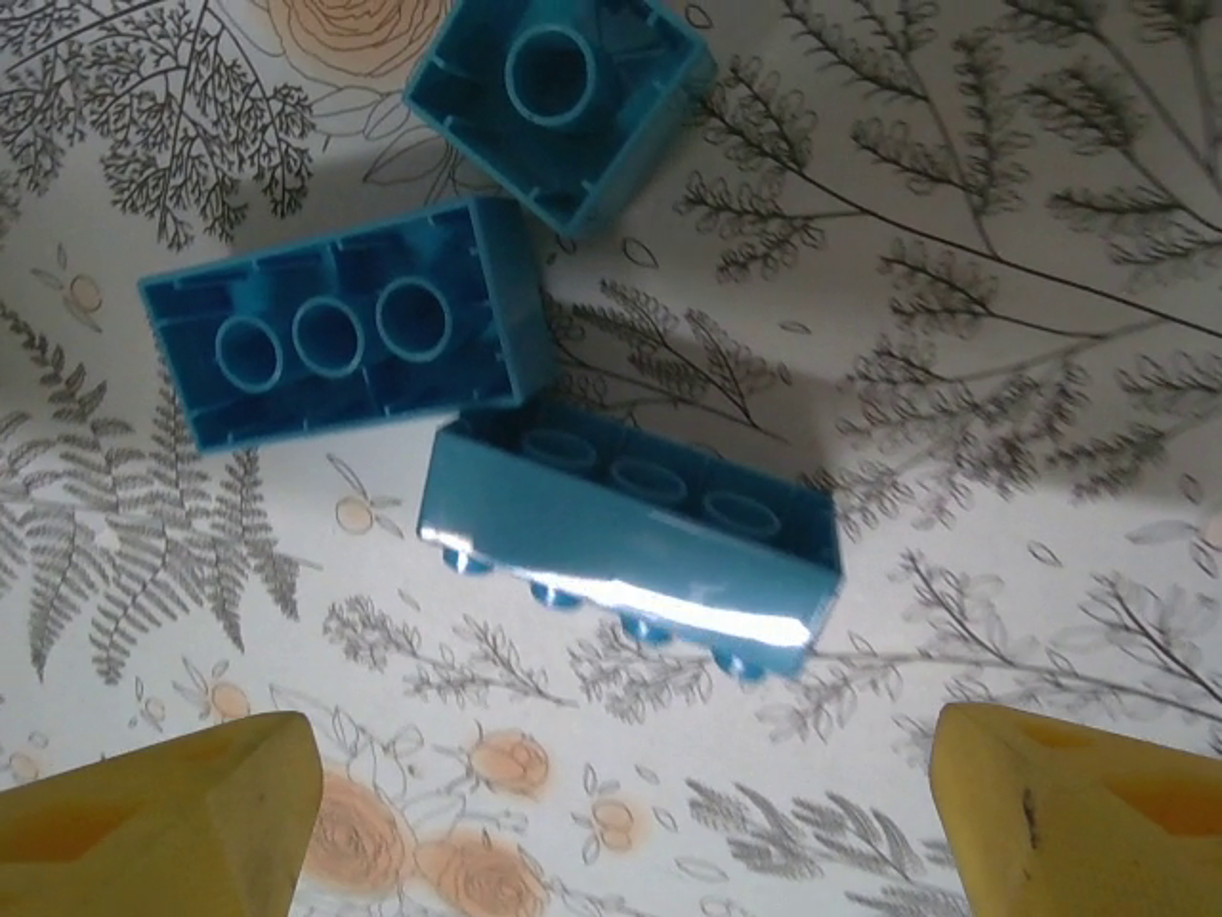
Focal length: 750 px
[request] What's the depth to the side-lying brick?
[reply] 4.3 in
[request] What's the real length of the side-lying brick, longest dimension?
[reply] 2.5 in
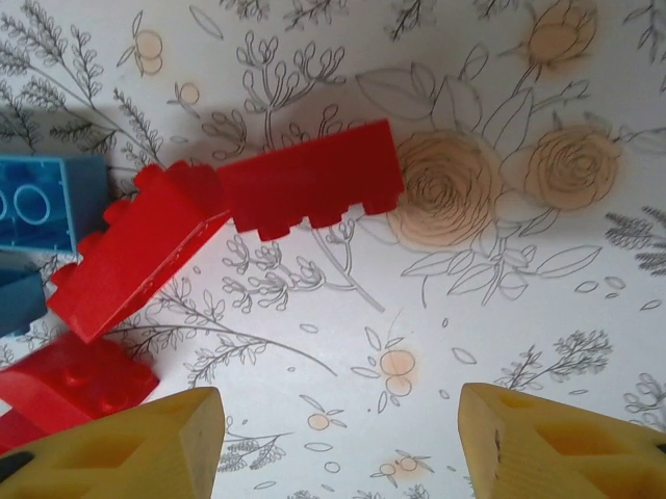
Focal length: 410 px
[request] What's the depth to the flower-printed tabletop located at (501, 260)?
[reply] 5.4 in
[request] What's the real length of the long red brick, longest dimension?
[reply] 1.9 in
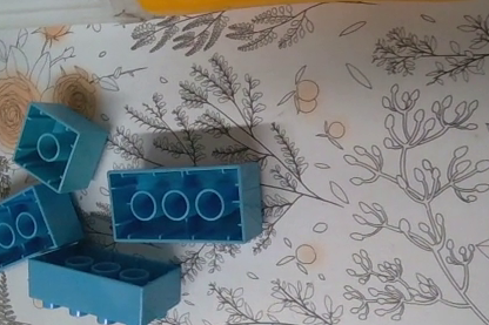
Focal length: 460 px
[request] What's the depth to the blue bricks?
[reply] 7.8 in
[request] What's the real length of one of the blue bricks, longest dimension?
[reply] 2.6 in
